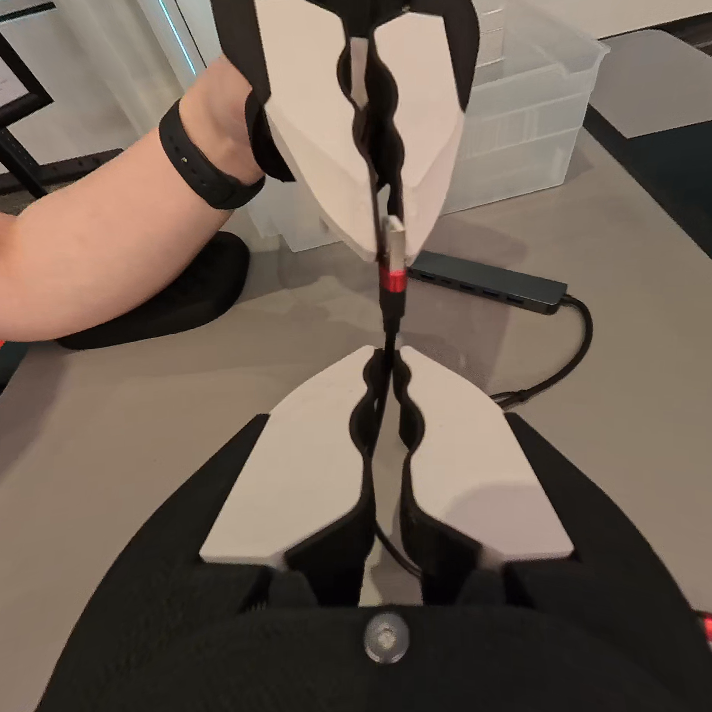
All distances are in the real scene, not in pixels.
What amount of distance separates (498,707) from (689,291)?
30.6cm

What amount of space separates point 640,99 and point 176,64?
240.8 cm

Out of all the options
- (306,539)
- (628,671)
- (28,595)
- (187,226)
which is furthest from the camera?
(187,226)

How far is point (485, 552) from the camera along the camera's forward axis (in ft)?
0.201

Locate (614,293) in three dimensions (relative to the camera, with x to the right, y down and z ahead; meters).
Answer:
(0.186, -0.044, 0.257)

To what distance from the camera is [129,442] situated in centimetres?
28.8

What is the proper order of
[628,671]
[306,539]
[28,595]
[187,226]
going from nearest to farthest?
1. [628,671]
2. [306,539]
3. [28,595]
4. [187,226]

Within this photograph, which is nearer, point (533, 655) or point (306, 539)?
point (533, 655)

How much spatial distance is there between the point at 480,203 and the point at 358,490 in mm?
351

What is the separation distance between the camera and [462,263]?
0.992 ft

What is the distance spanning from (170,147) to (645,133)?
0.432 meters

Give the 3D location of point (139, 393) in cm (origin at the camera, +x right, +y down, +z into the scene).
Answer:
(-16.6, 3.1, 31.6)

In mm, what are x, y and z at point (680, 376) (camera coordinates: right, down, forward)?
(195, 12, 209)

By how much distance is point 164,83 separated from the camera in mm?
2276

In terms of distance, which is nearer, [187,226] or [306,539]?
[306,539]

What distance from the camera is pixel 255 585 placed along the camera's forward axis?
0.199 ft

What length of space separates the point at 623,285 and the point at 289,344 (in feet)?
0.829

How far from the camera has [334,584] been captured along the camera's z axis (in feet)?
0.624

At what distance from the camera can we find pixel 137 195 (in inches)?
11.53

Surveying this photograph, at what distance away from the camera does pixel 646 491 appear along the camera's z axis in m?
0.178

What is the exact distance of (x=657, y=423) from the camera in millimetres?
196
